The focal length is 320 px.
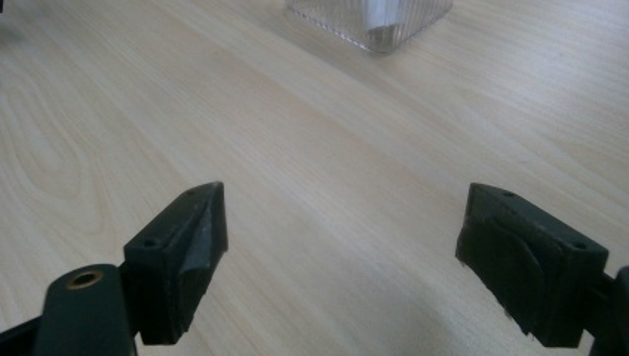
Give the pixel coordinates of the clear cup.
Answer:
[371, 22]

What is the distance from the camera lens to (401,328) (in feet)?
0.41

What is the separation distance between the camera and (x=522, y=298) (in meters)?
0.07

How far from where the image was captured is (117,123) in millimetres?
198

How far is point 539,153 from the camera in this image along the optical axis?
0.527 feet

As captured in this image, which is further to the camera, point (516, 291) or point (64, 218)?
point (64, 218)

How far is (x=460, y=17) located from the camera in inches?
8.90

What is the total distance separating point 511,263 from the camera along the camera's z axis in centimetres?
7.7

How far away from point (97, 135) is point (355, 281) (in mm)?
174

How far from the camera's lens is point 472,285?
13.0cm

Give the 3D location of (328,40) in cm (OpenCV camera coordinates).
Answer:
(1.0, -9.5, 22.3)

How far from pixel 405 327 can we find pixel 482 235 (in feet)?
0.19

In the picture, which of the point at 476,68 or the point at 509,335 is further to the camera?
the point at 476,68

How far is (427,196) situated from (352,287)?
0.06 metres

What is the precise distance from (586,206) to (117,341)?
0.18 m

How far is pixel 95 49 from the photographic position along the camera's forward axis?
24.3 centimetres

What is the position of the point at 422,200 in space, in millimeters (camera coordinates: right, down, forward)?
(51, 11, 152)

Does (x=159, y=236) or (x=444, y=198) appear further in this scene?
(x=444, y=198)
